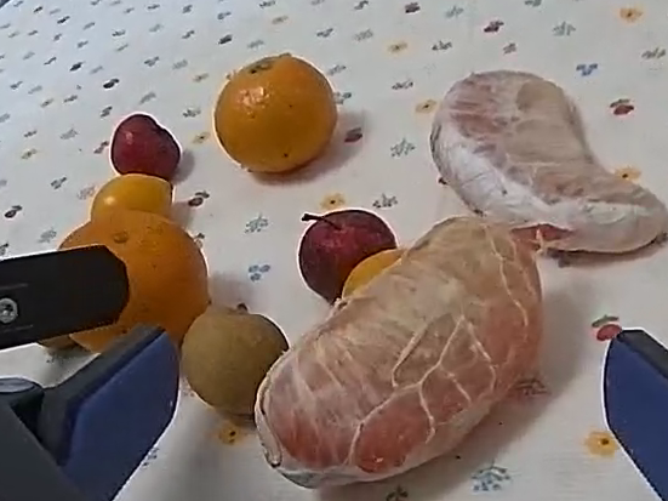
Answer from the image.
(1) In a depth image where larger numbers mean farther from the camera, which would have the larger value, the peeled pomelo segment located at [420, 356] or the small orange fruit located at [278, 104]?
A. the small orange fruit
B. the peeled pomelo segment
Solution: A.
(2) Scanning upward from the bottom edge of the image, which of the small orange fruit located at [278, 104] or the peeled pomelo segment do you hit last?
A. the peeled pomelo segment
B. the small orange fruit
Solution: B.
(3) Would an on-camera flash light the peeled pomelo segment less strongly than the small orange fruit located at [278, 104]?
A. no
B. yes
Solution: A.
(4) Does the peeled pomelo segment sit sideways between the small orange fruit located at [278, 104] and the image's right edge?
A. no
B. yes
Solution: B.
(5) In standard pixel coordinates, does the peeled pomelo segment have a smaller x-coordinate than the small orange fruit located at [278, 104]?
A. yes
B. no
Solution: B.
